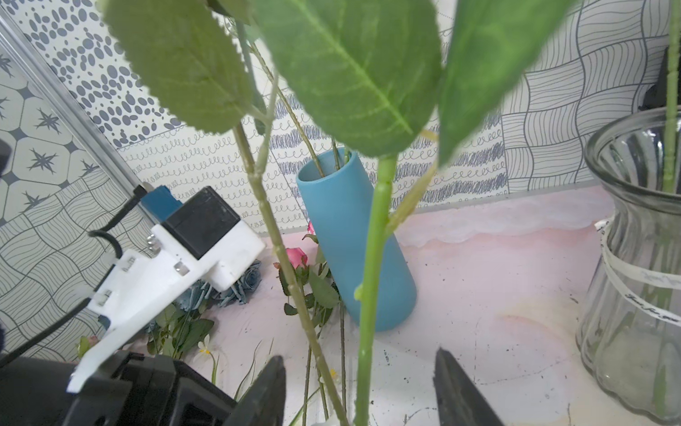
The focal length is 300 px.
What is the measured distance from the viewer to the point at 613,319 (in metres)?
0.226

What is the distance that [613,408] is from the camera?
0.843 feet

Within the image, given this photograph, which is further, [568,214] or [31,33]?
[31,33]

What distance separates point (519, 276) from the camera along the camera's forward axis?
381 mm

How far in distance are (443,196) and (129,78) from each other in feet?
2.080

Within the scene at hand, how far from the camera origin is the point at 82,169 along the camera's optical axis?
0.680 meters

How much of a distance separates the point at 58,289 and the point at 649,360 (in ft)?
2.850

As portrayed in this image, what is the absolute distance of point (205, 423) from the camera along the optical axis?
0.398 ft

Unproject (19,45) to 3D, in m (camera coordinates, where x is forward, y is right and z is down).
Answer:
(0.587, -0.603, -0.295)

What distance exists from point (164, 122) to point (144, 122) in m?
0.050

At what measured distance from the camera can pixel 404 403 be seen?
1.079 ft

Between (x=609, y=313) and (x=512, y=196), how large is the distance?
0.305 m

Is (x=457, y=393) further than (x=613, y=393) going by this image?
No

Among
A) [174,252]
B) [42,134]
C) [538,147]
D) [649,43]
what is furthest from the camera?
[42,134]

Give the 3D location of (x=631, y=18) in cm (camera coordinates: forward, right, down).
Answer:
(34.6, 36.3, -22.6)

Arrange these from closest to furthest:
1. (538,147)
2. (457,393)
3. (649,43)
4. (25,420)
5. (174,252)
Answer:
(457,393) → (25,420) → (174,252) → (649,43) → (538,147)

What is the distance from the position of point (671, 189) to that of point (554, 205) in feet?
0.895

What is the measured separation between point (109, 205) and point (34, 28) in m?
0.339

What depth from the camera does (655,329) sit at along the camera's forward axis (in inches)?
7.72

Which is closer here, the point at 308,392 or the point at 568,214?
the point at 308,392

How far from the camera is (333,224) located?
319 mm

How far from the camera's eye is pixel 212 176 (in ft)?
2.255

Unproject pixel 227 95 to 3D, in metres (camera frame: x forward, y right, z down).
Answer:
(0.095, -0.035, -0.035)
